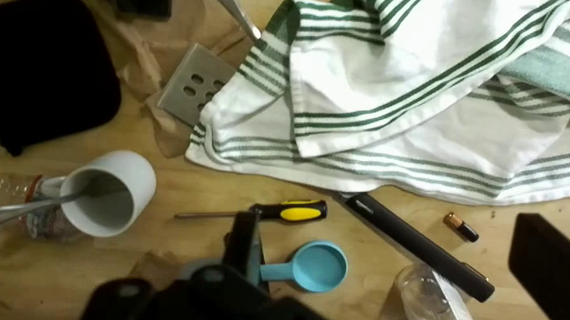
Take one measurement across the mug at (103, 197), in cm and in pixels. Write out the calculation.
Real span ≈ 10.7 cm
Opposite edges: (66, 219), (153, 170)
Span in pixels = sqrt((153 - 66)^2 + (219 - 170)^2) = 100 px
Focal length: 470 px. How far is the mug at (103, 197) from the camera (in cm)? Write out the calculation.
Distance from the camera = focal length * real span / span in pixels = 470 * 10.7 / 100 = 50.3 cm
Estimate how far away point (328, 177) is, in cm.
56.8
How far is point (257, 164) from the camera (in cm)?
57.9
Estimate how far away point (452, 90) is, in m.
0.516
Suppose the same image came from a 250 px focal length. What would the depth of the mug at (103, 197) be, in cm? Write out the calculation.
Distance from the camera = focal length * real span / span in pixels = 250 * 10.7 / 100 = 26.8 cm
